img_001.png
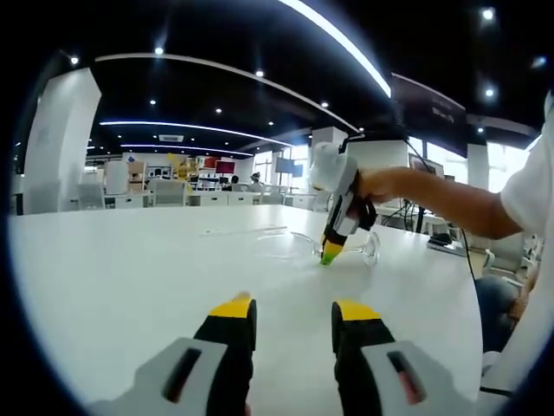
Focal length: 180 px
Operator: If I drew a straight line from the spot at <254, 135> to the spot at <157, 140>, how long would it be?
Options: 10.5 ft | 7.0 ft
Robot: 10.5 ft
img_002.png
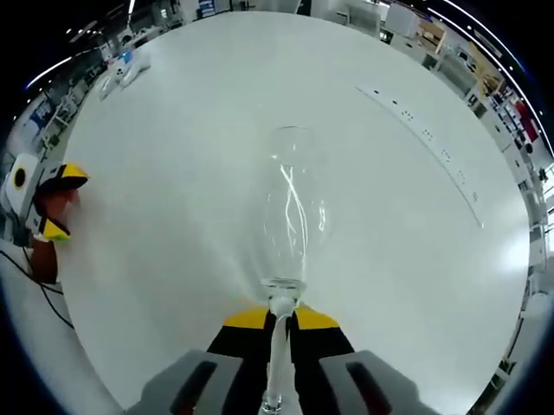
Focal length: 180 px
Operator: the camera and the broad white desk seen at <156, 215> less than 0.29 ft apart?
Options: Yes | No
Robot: No
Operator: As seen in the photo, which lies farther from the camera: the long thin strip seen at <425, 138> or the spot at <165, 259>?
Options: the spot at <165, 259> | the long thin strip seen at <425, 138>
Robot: the long thin strip seen at <425, 138>
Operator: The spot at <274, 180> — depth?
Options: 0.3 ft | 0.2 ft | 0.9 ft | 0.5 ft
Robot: 0.5 ft
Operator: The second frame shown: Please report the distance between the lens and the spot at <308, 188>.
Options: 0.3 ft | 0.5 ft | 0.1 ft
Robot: 0.5 ft
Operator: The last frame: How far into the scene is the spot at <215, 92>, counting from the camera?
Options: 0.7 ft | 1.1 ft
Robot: 0.7 ft
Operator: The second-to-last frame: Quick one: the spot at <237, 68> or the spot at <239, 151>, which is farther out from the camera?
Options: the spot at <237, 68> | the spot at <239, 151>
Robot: the spot at <239, 151>
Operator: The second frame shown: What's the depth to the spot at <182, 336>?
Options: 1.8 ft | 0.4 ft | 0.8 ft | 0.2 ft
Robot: 0.4 ft
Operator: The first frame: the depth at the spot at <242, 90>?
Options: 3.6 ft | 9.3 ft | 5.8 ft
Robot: 9.3 ft
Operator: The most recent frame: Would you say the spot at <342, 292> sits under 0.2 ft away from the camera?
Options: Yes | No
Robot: No
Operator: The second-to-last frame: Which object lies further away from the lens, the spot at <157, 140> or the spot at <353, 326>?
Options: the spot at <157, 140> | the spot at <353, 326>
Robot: the spot at <157, 140>
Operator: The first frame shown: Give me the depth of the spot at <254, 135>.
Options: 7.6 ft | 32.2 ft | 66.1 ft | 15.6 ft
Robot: 15.6 ft
